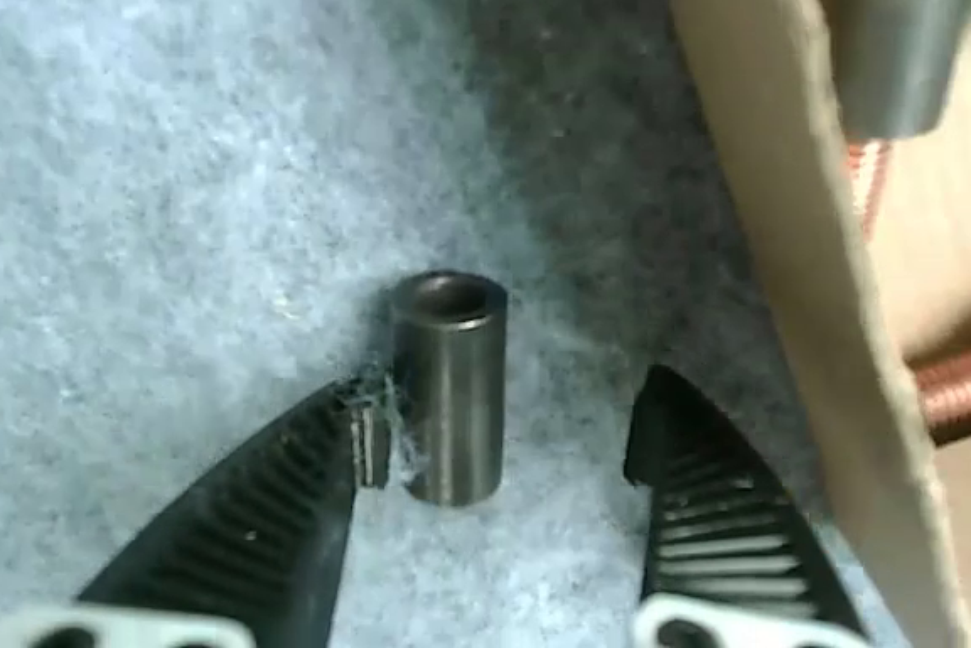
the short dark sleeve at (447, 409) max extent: 0.04 m.
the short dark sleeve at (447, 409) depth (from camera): 0.11 m.
